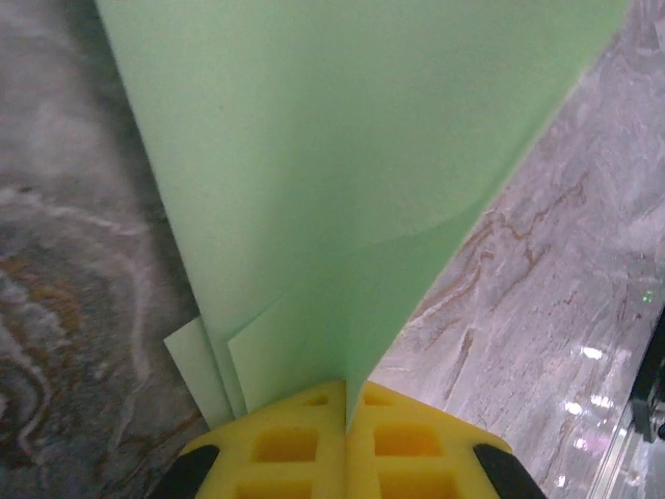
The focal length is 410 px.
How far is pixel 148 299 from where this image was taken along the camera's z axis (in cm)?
6.6

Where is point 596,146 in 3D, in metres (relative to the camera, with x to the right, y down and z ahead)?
(0.119, -0.048, 0.186)

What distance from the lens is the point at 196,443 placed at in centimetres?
6.4

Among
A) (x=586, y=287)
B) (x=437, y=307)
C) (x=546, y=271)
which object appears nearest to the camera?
(x=437, y=307)

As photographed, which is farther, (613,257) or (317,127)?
(613,257)

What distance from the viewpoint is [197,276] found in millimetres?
70

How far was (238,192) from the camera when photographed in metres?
0.071

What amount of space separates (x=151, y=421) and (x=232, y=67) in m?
0.061

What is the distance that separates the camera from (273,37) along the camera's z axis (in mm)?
70

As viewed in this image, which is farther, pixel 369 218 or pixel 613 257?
pixel 613 257

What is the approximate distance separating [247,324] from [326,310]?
0.018 metres

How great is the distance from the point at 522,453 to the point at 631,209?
15.4 centimetres

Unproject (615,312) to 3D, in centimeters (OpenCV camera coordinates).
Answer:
(16.4, 3.7, 23.8)

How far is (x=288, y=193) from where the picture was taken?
0.076 m

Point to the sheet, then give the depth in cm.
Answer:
(343, 187), 8.4 cm

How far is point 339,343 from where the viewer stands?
0.293 ft

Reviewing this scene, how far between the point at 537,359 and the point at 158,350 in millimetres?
158

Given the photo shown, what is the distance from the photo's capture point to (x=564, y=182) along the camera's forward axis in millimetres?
167
